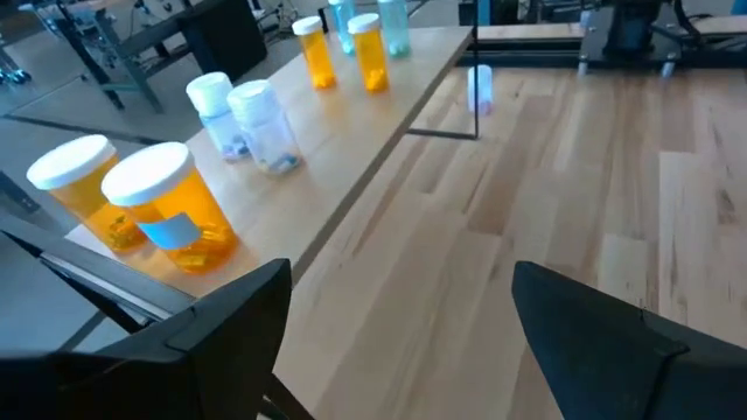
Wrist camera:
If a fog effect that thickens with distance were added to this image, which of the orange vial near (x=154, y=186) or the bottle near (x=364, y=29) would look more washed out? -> the bottle
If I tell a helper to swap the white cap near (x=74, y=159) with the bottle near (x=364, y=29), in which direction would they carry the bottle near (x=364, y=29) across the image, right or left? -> left
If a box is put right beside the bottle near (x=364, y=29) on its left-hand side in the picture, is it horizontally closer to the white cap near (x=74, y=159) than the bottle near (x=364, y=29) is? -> yes
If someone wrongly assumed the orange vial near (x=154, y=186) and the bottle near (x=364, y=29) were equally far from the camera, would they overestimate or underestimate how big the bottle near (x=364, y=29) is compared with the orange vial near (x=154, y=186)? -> underestimate
